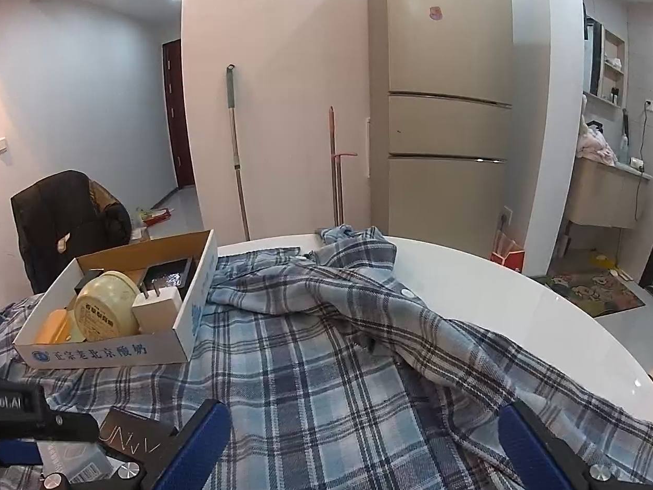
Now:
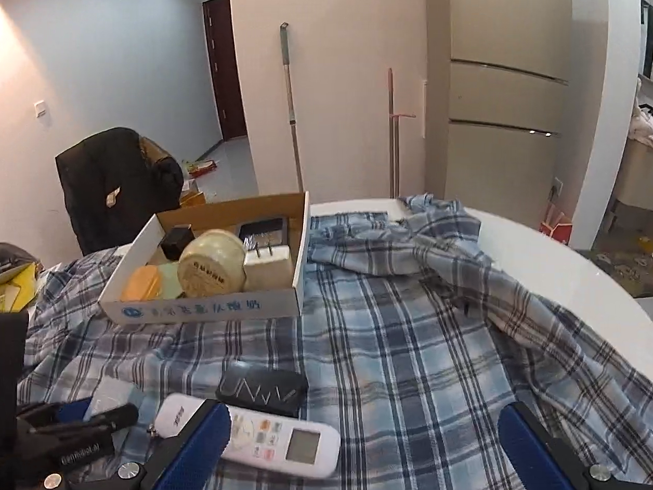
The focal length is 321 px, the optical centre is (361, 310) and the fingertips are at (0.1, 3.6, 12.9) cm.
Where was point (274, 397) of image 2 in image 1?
[141, 448]
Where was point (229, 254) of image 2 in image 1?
[119, 296]
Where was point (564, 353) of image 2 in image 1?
[488, 389]
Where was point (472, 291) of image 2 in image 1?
[374, 323]
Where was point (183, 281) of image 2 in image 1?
[80, 324]
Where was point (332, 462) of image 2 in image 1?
out of view
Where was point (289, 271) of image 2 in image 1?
[174, 313]
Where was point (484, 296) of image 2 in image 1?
[388, 328]
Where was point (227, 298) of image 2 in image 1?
[116, 342]
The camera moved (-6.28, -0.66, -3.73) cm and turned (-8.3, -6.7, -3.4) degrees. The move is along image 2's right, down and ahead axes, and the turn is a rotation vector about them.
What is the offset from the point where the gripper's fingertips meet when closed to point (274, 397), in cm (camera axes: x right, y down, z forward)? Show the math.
Match in image 1: (141, 448)
Lens distortion: too large to triangulate
Depth by eye ≈ 22.3 cm
Right of the camera ≈ -6.4 cm
Down from the camera ≈ 6.3 cm
Offset = (right, down, depth) − fingertips = (-6.4, 6.3, 22.3) − (0.1, 3.6, 12.9) = (-6.5, 2.7, 9.4) cm
Between the fingers? no
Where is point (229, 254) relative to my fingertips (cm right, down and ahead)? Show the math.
Match in image 1: (119, 296)
Lens distortion: too large to triangulate
Depth by eye ≈ 27.9 cm
Right of the camera ≈ -12.4 cm
Down from the camera ≈ -5.2 cm
Offset = (right, down, depth) − fingertips = (-12.4, -5.2, 27.9) − (0.1, 3.6, 12.9) = (-12.5, -8.8, 15.0) cm
Between the fingers? no
